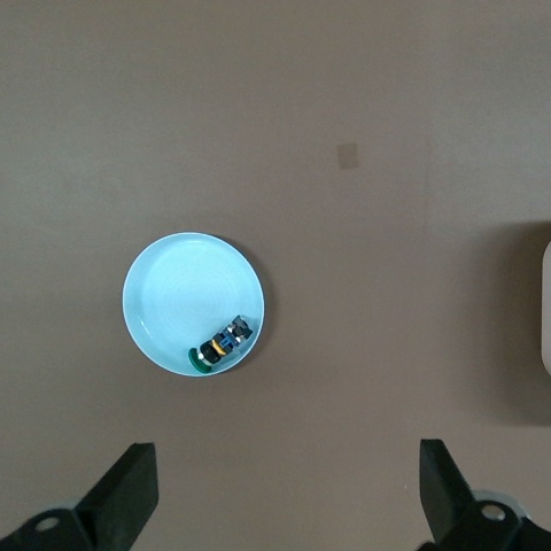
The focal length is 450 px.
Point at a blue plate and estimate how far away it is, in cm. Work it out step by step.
Position in the image: (189, 284)
Endpoints: (193, 233), (193, 375)
Size in the image = 375 - 233 = 142 px
True size ≈ 18.2 cm
Depth = focal length * true size / size in the image = 450 * 18.2 / 142 = 57.7 cm
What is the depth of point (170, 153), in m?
0.56
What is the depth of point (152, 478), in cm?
14.6
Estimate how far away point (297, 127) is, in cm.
54.0
